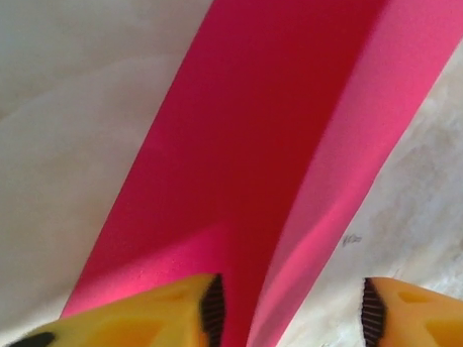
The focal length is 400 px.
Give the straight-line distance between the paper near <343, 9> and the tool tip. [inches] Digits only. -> 3
